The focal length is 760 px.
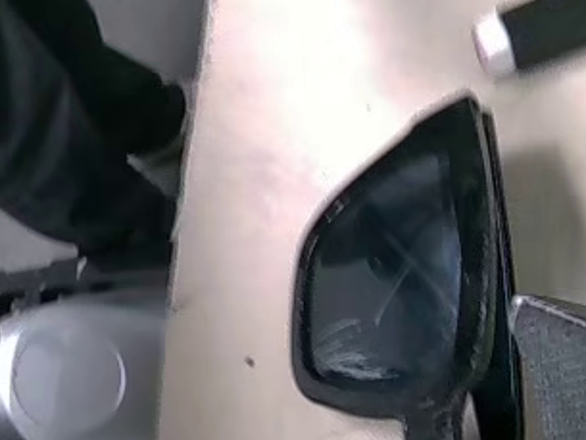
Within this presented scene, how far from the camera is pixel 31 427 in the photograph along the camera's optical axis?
333 mm

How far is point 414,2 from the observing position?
0.213 metres

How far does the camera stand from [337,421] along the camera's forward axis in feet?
0.552

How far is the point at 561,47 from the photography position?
0.185 m

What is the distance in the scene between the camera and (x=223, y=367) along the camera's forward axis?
186mm

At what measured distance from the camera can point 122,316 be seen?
1.207 feet

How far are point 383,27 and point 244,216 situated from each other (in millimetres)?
63

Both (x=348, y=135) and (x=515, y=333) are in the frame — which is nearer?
(x=515, y=333)

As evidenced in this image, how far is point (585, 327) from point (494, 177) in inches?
2.80

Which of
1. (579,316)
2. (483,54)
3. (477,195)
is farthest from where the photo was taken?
(483,54)

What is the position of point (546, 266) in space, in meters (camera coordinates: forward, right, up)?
(0.165, 0.052, -0.010)

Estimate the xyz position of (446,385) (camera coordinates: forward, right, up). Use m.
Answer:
(0.143, 0.028, -0.031)

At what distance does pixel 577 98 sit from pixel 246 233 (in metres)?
0.083

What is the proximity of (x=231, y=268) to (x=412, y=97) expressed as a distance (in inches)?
2.47

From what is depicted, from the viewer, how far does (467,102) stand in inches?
6.58

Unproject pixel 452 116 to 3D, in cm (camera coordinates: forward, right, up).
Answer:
(16.7, 3.3, 2.1)

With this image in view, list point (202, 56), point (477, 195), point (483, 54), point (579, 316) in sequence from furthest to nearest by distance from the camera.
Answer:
1. point (202, 56)
2. point (483, 54)
3. point (477, 195)
4. point (579, 316)

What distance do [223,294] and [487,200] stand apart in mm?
73

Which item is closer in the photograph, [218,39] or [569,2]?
[569,2]

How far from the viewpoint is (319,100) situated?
0.695ft

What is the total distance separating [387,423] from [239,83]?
0.111 m

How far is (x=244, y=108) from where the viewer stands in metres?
0.221

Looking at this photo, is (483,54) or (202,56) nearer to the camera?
(483,54)
